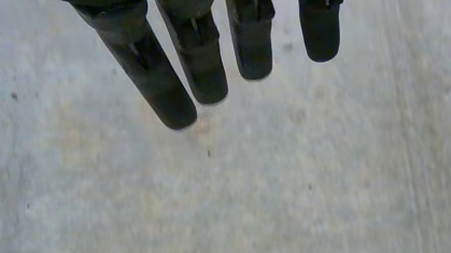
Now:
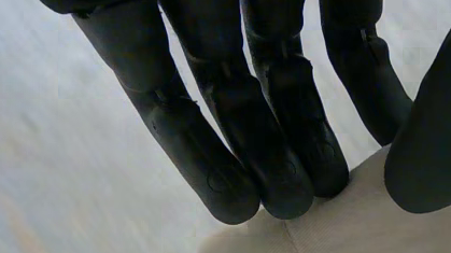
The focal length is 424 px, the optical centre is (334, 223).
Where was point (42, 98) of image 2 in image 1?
out of view
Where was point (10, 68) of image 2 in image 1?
out of view
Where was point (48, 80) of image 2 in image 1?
out of view
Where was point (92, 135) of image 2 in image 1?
out of view
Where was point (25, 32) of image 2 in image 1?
out of view
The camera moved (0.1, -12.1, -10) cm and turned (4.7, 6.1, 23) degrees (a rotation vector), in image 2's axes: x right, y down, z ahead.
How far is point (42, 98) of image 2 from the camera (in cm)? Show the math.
Match in image 1: out of view, so can't triangulate
Estimated depth ≈ 60.1 cm
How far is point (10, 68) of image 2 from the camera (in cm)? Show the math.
Match in image 1: out of view, so can't triangulate
Estimated depth ≈ 60.1 cm
